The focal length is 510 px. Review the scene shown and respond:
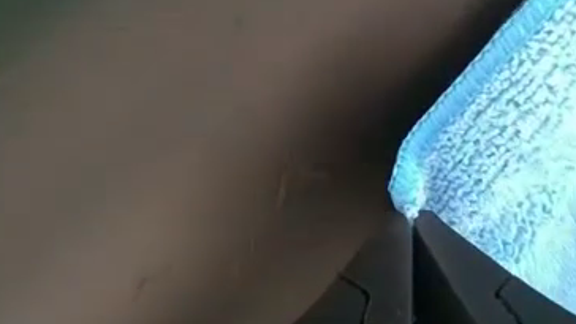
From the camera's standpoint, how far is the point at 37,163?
7.02 inches

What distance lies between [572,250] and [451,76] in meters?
0.066

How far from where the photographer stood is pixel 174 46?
166 millimetres

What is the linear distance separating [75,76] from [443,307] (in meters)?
0.141

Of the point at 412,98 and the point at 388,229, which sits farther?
the point at 412,98

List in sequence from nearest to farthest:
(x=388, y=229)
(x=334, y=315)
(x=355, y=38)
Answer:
1. (x=334, y=315)
2. (x=388, y=229)
3. (x=355, y=38)

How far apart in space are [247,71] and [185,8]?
2.7cm

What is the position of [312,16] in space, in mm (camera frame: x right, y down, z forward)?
(8, -45, 159)

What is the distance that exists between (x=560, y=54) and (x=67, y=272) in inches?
6.81

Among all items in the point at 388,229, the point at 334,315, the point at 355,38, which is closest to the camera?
the point at 334,315

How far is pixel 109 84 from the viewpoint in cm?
17.1

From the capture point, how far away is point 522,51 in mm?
141

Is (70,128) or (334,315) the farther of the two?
(70,128)

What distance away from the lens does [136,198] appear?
0.578ft

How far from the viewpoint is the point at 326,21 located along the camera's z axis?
159mm

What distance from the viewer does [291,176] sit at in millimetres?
168

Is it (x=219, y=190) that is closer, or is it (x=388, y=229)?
(x=388, y=229)

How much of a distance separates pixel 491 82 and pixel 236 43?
7.9 cm

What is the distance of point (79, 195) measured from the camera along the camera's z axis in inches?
7.02

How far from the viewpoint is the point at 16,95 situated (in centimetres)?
17.5

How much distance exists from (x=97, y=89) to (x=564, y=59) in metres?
0.144

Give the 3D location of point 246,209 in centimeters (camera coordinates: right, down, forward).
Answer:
(-1.3, 1.5, 17.2)

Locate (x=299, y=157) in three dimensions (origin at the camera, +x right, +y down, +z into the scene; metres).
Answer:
(0.004, -0.002, 0.167)
